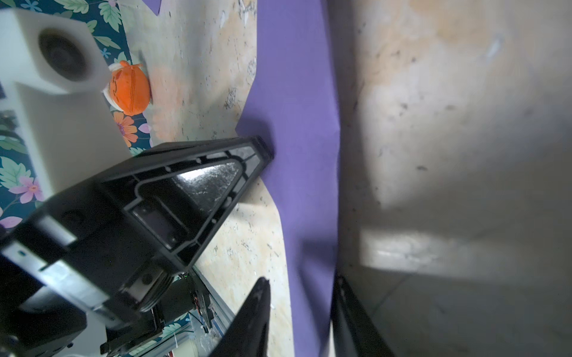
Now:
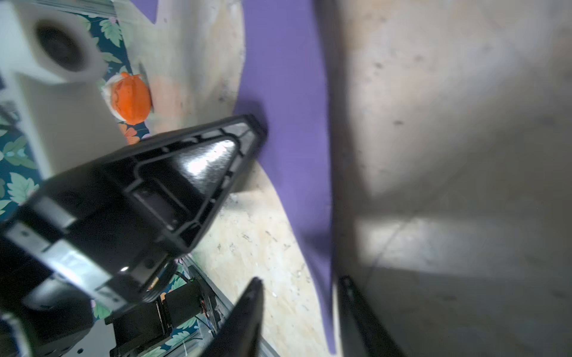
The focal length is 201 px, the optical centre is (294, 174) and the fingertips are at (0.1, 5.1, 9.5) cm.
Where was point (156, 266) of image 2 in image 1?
[153, 282]
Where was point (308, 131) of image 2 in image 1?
[321, 157]
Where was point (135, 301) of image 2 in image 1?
[131, 320]
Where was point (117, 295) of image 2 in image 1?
[114, 314]
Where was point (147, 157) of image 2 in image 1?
[149, 176]
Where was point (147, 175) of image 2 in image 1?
[147, 193]
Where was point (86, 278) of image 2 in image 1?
[83, 297]
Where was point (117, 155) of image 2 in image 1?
[118, 173]
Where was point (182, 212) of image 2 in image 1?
[181, 230]
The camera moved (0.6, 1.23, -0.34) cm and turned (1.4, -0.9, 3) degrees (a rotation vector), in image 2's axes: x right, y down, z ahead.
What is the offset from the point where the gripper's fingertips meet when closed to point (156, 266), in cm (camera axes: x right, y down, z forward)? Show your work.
Same point in image 1: (153, 282)
Lens distortion: small
Without the rotation = (153, 282) rotated by (-1.4, 0.9, -3) degrees = (162, 294)
Shift in y = 294 - 266 = 28 px
Pixels from centre = 294 - 174 = 120 px
Depth = (focal length * move down - pixels from centre * move ahead) / shift = (201 * 1.23 - 120 * (-0.34)) / 28 = (247.23 - (-40.8)) / 28 = 288.03 / 28 = 10.3 cm
Right of the camera ~ -7.1 cm
Down from the camera ~ 4.4 cm
Offset = (right, down, depth) - fingertips = (-7.1, 4.4, 10.3) - (0.1, 5.1, 9.5) = (-7.2, -0.7, 0.8) cm
Would the fingertips close on that exact spot? no
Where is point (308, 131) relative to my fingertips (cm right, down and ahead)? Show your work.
Same point in image 1: (321, 157)
Lens distortion: small
Without the rotation = (321, 157) rotated by (-1.4, 0.9, -3) degrees = (323, 160)
Shift in y = 160 - 131 = 29 px
Pixels from centre = 160 - 174 = -14 px
Depth = (focal length * move down - pixels from centre * move ahead) / shift = (201 * 1.23 - (-14) * (-0.34)) / 29 = (247.23 - 4.76) / 29 = 242.47 / 29 = 8.4 cm
Right of the camera = (x - centre x) * depth / focal length = (308 - 294) * 8.4 / 201 = 0.6 cm
Down from the camera = (y - centre y) * depth / focal length = (131 - 174) * 8.4 / 201 = -1.8 cm
Offset = (right, down, depth) - fingertips = (0.6, -1.8, 8.4) - (0.1, 5.1, 9.5) = (0.5, -6.9, -1.1) cm
Would the fingertips close on that exact spot? no
